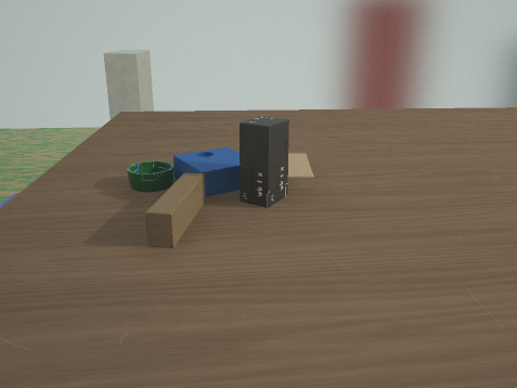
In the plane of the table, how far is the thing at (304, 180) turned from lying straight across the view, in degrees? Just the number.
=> 89
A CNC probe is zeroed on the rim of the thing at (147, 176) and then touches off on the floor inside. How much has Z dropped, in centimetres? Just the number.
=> 1.9
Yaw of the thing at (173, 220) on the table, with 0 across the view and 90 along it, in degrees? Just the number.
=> 82
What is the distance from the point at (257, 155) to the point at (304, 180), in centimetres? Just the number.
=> 8.3
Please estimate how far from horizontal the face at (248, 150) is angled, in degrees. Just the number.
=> 90
